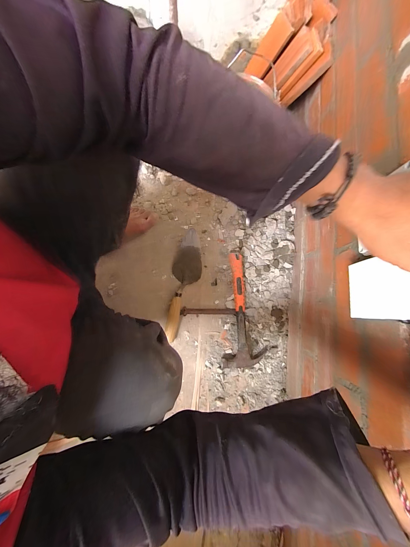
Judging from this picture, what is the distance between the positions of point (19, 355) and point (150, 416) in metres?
0.142

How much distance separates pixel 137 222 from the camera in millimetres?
611

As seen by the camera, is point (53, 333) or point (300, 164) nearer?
point (300, 164)

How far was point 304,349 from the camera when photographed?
0.518m

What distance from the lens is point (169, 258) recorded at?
24.65 inches

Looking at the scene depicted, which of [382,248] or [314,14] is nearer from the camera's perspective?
[382,248]

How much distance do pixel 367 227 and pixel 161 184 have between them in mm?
624

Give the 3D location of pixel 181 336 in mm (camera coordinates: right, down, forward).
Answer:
(-66, 181, 599)

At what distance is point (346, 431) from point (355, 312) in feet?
0.675

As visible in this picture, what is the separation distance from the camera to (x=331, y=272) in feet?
1.456

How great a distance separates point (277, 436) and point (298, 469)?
0.098ft

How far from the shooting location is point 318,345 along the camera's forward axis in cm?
46.8

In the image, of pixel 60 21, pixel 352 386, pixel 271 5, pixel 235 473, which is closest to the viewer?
pixel 60 21

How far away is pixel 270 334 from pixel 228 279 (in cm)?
20.0

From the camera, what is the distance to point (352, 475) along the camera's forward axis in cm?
16.8

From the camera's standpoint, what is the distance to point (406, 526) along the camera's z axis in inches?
5.78

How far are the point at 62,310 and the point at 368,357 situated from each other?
17.41 inches

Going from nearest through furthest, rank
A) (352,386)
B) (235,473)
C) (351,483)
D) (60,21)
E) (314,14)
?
(60,21)
(351,483)
(235,473)
(352,386)
(314,14)

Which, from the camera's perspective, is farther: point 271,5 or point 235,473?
point 271,5

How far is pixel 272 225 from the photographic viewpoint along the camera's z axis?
639 millimetres

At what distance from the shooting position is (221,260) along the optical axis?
63.8 cm

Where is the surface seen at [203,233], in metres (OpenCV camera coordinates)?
(-0.005, -0.125, 0.655)

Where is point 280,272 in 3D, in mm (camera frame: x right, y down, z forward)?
(226, -4, 622)
